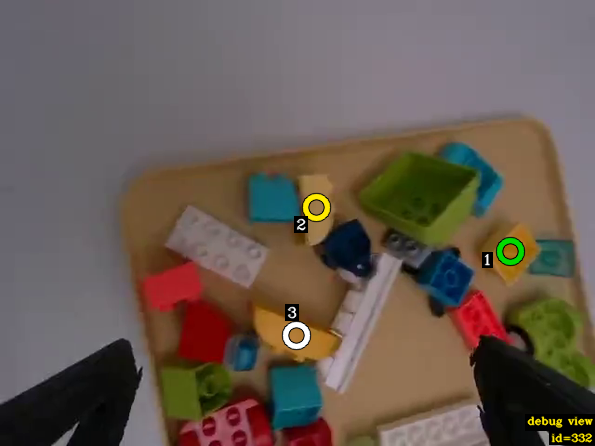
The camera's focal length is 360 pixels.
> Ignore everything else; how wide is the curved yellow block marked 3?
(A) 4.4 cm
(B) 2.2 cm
(B)
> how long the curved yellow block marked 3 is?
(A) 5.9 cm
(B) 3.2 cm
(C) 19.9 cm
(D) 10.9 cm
(A)
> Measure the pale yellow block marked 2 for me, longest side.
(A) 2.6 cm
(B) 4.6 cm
(B)
